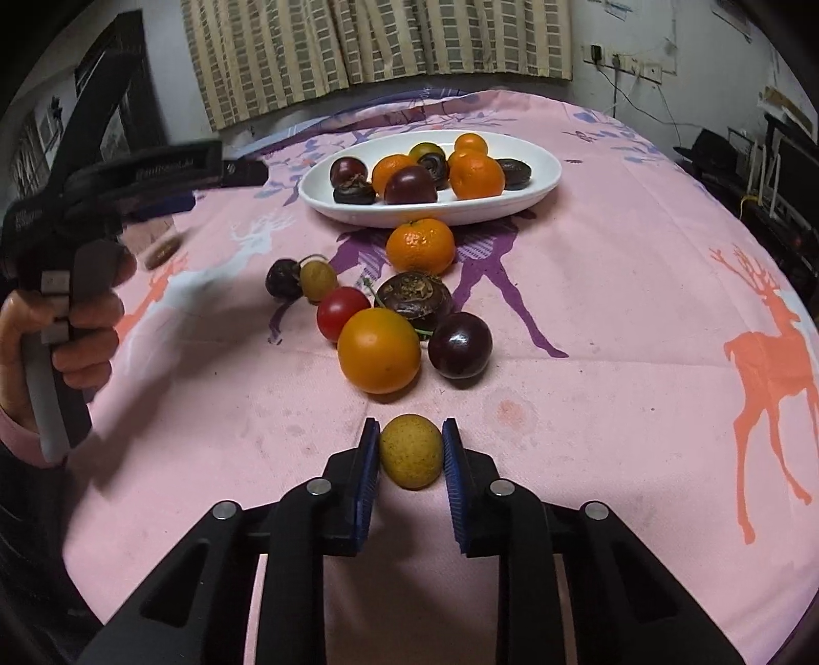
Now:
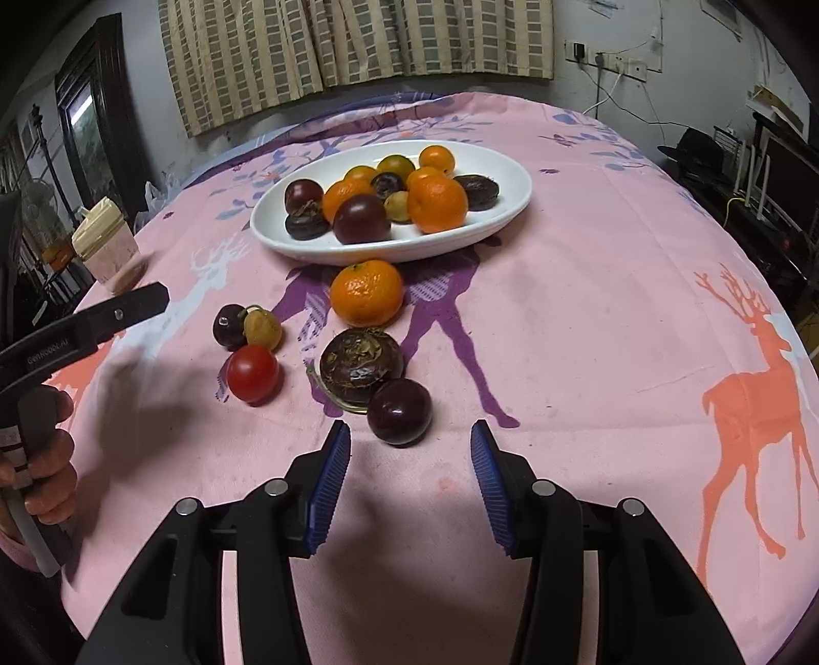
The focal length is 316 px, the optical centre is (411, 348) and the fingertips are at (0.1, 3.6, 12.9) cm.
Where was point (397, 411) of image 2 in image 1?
[461, 340]
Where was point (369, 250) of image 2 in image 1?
[423, 209]
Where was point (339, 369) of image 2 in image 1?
[390, 300]
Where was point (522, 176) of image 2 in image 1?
[551, 161]
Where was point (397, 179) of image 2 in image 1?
[440, 158]
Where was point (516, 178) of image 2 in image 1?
[546, 162]
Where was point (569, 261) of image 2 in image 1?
[597, 233]
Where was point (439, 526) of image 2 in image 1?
[503, 445]
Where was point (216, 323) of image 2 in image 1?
[270, 274]
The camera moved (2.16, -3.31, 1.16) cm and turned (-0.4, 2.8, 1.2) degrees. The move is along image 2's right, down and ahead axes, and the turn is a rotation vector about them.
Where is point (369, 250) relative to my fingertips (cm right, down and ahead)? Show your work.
In image 1: (423, 209)
Lens distortion: too large to triangulate
Estimated depth ≈ 17.7 cm
Right of the camera ≈ -2.5 cm
Down from the camera ≈ -5.7 cm
From the fingertips = (right, down, depth) - fingertips = (-2.5, -5.7, 17.7) - (0.1, 3.6, 12.9) = (-2.6, -9.3, 4.8) cm
If I closed now, would that point be between the fingertips? no
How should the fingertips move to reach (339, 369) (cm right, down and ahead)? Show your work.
In image 1: (390, 300)
Lens distortion: small
With the camera's turn undone = (390, 300) rotated by (0.4, -2.8, -1.2) degrees = (373, 298)
Disparity in y = 298 - 369 = -71 px
Pixels from centre = 298 - 348 = -50 px
Depth = (focal length · move down - pixels from centre · move ahead) / disparity = (316 · (-3.31) - (-50) · 1.16) / (-71) = (-1045.96 - (-58)) / (-71) = -987.96 / (-71) = 13.9 cm
Right of the camera = (x - centre x) · depth / focal length = (339 - 411) · 13.9 / 316 = -3.2 cm
Down from the camera = (y - centre y) · depth / focal length = (369 - 348) · 13.9 / 316 = 0.9 cm
From the fingertips = (right, down, depth) - fingertips = (-3.2, 0.9, 13.9) - (0.1, 3.6, 12.9) = (-3.3, -2.7, 1.0) cm
If I closed now, would that point be between the fingertips? no
